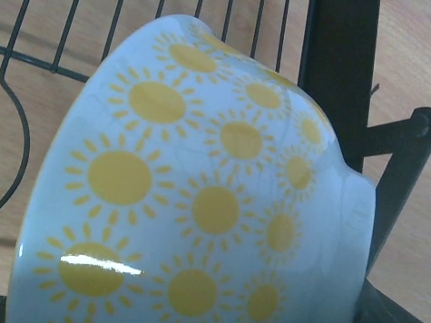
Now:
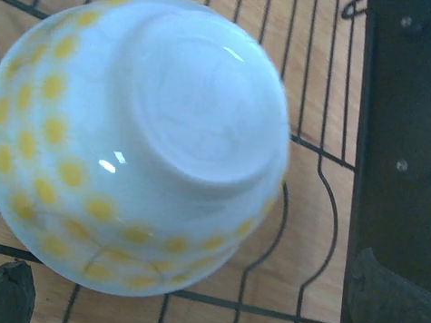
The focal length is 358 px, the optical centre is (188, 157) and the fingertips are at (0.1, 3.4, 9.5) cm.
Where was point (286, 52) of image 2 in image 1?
[230, 9]
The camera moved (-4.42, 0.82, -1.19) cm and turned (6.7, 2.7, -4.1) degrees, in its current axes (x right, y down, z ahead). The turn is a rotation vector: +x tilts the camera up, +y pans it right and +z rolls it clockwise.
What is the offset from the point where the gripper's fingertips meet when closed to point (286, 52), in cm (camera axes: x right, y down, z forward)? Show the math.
Match in image 1: (230, 9)
Lens distortion: small
With the camera's turn undone = (230, 9) rotated by (-6.7, -2.7, 4.1) degrees = (220, 59)
Parallax in x = 220 - 286 = -66 px
Pixels from centre = 220 - 188 = 32 px
Depth = (focal length * move right - pixels from centre * move ahead) / parallax = (358 * (-4.42) - 32 * (-1.19)) / (-66) = (-1582.36 - (-38.08)) / (-66) = -1544.28 / (-66) = 23.4 cm
Right of the camera = (x - centre x) * depth / focal length = (286 - 188) * 23.4 / 358 = 6.4 cm
Down from the camera = (y - centre y) * depth / focal length = (52 - 157) * 23.4 / 358 = -6.9 cm
From the fingertips = (right, down, depth) - fingertips = (6.4, -6.9, 23.4) - (0.1, 3.4, 9.5) = (6.3, -10.3, 13.9) cm
Would the fingertips close on that exact spot? no
